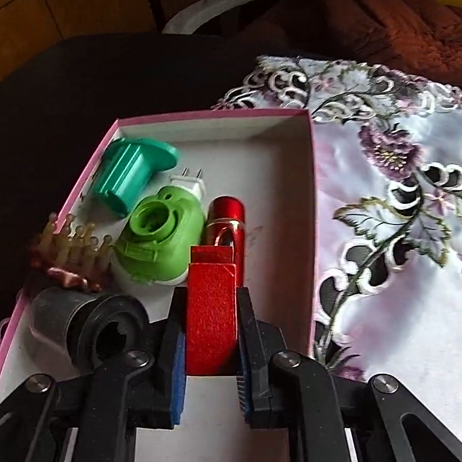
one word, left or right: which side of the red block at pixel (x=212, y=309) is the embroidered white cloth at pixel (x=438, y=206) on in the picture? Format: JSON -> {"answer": "right"}
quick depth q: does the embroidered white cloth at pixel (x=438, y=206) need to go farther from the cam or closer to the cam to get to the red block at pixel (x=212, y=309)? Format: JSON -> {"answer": "closer"}
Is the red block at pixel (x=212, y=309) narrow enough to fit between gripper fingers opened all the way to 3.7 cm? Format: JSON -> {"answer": true}
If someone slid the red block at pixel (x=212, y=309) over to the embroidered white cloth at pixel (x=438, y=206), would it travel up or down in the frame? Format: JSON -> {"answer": "up"}
